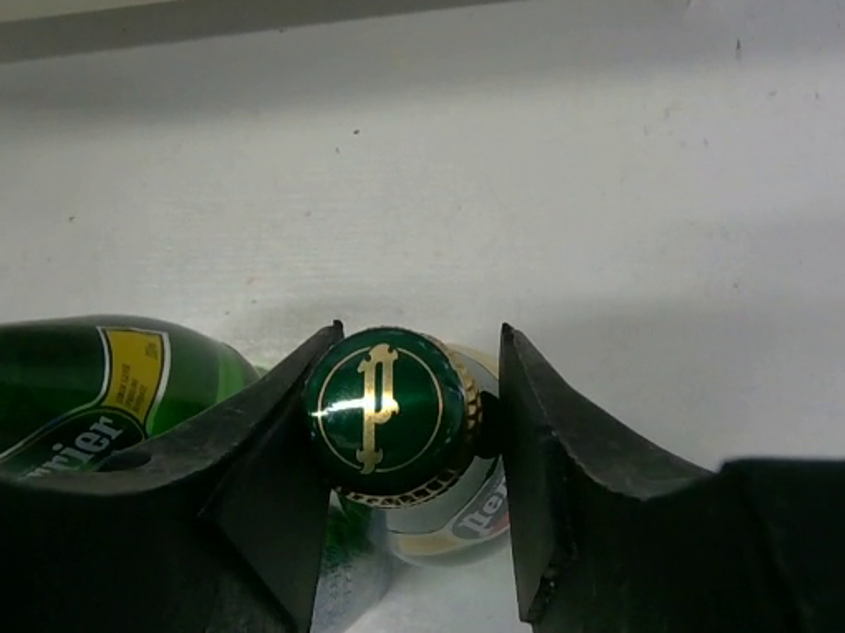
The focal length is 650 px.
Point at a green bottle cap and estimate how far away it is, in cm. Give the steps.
Pixel: (391, 401)
Endpoints: (378, 329), (413, 504)
Size in pixels = sqrt((413 - 378)**2 + (504 - 329)**2) = 178 px
Actual size ~ 3.1 cm
Distance from the camera = focal length * actual size / size in pixels = 650 * 3.1 / 178 = 11.3 cm
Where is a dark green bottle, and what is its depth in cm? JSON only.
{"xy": [24, 398], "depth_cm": 14.5}
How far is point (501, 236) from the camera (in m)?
0.30
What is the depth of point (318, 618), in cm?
15.9
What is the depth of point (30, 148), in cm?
34.1
